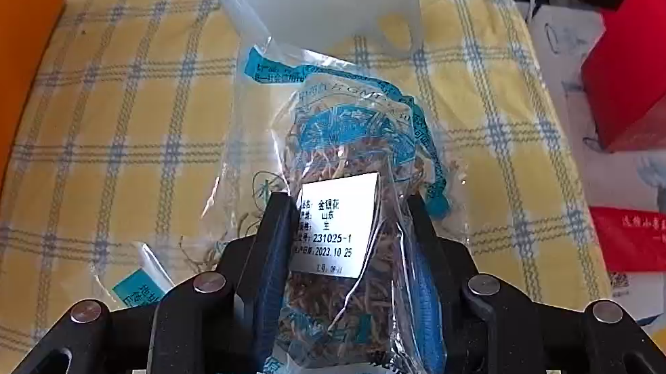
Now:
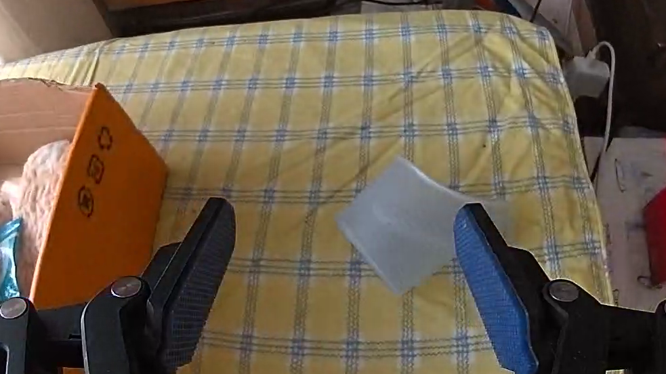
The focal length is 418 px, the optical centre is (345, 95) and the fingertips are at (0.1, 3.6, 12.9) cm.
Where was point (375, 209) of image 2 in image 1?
out of view
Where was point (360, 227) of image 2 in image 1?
out of view
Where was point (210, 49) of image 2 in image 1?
out of view
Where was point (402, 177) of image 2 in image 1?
out of view
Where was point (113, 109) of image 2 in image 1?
out of view
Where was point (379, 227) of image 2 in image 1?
out of view
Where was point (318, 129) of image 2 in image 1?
out of view
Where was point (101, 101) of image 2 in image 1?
out of view
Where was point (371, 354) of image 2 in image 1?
[256, 156]
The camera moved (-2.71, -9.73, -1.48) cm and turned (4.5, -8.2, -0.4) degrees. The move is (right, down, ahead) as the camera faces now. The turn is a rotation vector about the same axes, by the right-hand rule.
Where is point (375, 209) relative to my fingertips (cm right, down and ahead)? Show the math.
In image 1: out of view, so can't triangulate
Depth ≈ 19.0 cm
Right of the camera = (x - centre x) · depth / focal length = (375 - 345) · 19.0 / 418 = 1.4 cm
Down from the camera = (y - centre y) · depth / focal length = (209 - 95) · 19.0 / 418 = 5.2 cm
Offset = (right, down, depth) - fingertips = (1.4, 5.2, 19.0) - (0.1, 3.6, 12.9) = (1.3, 1.6, 6.1) cm
Is that point where the fingertips would close? no
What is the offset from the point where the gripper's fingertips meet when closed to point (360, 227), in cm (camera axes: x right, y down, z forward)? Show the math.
In image 1: out of view, so can't triangulate
Depth ≈ 18.6 cm
Right of the camera ≈ 0.7 cm
Down from the camera ≈ 6.1 cm
Offset = (right, down, depth) - fingertips = (0.7, 6.1, 18.6) - (0.1, 3.6, 12.9) = (0.6, 2.5, 5.7) cm
Is that point where the fingertips would close? no
